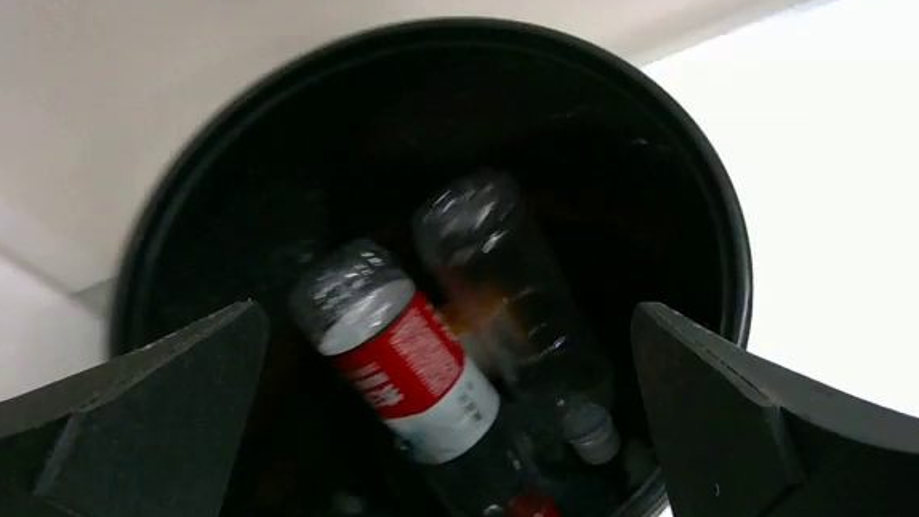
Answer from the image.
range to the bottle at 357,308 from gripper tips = 196 mm
